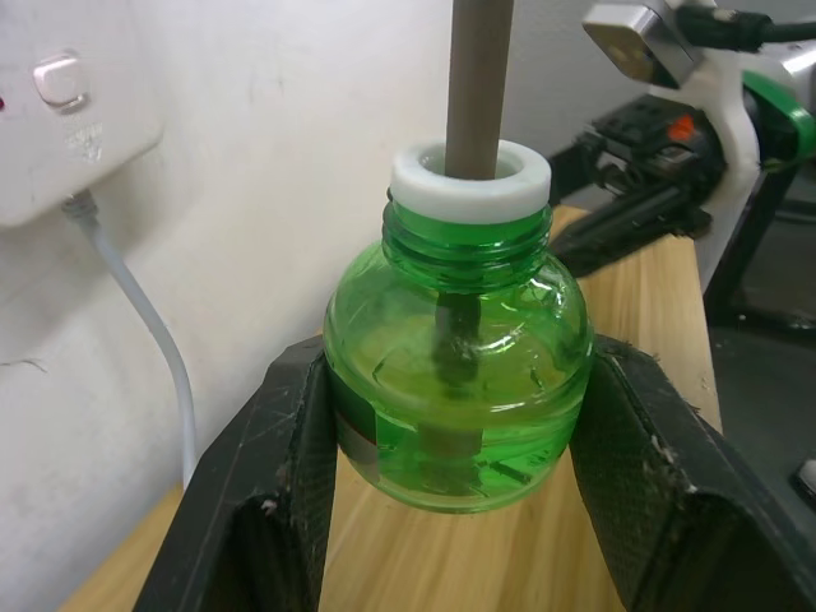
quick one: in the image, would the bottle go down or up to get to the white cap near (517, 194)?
up

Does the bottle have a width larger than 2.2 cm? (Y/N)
Y

